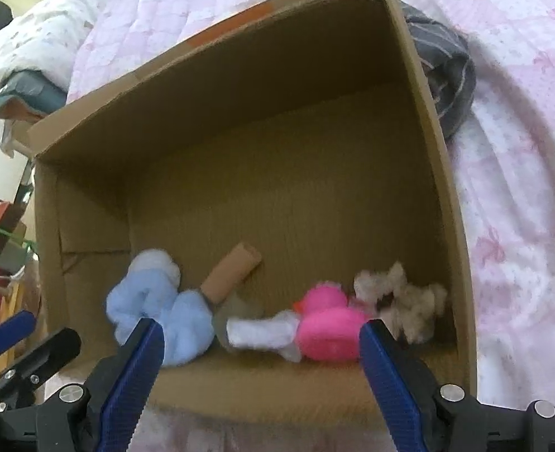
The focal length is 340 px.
the white sock at (x=263, y=330) depth estimate:
20.1cm
the pink rubber duck at (x=328, y=319) camera range:
17.6cm
the spot at (x=0, y=280) distance from lens:
132.5cm
the spot at (x=388, y=54) depth value:
17.1cm
less depth (the spot at (x=236, y=325) vs the spot at (x=259, y=266)):
The spot at (x=236, y=325)
the beige scrunchie at (x=400, y=296) distance from viewpoint:
18.4cm
